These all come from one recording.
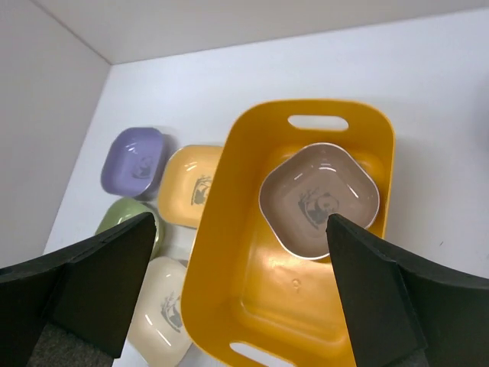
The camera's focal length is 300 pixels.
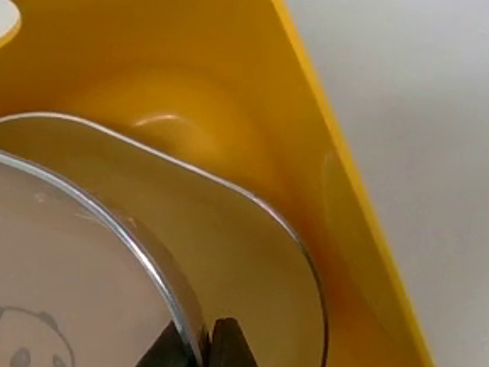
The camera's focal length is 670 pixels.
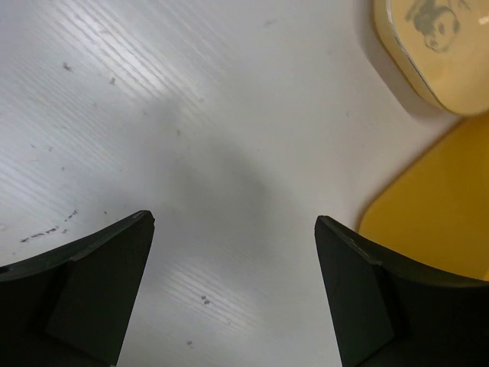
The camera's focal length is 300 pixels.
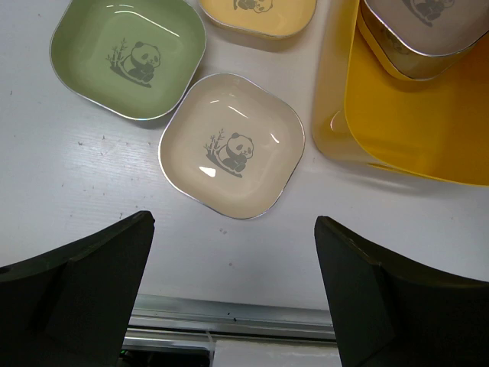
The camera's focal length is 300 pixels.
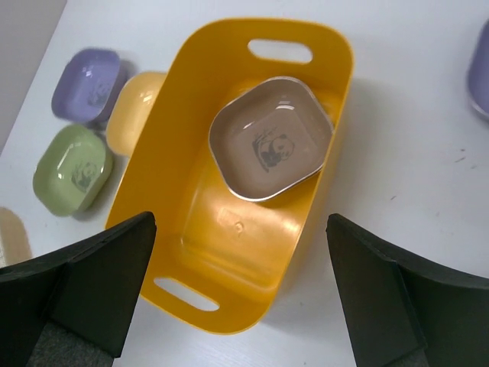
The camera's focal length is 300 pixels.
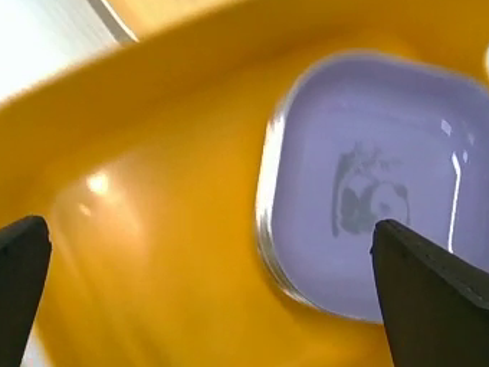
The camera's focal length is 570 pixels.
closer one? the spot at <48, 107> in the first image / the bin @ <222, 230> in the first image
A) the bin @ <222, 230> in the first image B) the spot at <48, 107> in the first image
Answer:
A
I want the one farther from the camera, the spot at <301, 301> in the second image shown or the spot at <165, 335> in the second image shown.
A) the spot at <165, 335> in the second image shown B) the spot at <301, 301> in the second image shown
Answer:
B
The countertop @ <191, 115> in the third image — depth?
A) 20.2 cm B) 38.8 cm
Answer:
A
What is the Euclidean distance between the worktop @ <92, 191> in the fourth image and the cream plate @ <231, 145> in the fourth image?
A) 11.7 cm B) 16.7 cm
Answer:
B
